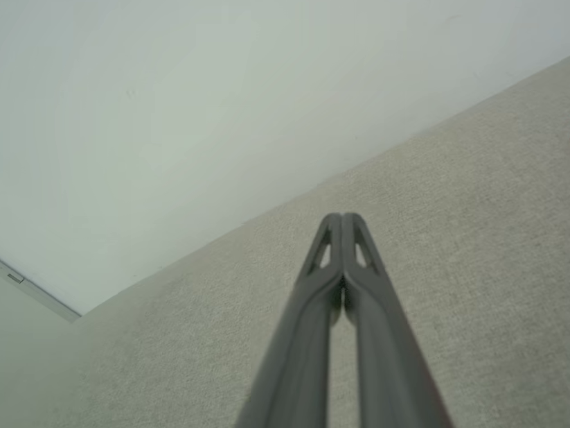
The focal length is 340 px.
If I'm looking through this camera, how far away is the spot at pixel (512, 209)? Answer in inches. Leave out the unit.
8.9
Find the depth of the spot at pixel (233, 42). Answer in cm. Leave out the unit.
58.1
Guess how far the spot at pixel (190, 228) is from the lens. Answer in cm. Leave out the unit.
82.8
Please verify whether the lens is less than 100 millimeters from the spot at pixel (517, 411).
no
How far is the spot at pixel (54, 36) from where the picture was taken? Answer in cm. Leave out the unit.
63.3
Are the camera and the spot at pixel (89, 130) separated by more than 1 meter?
no
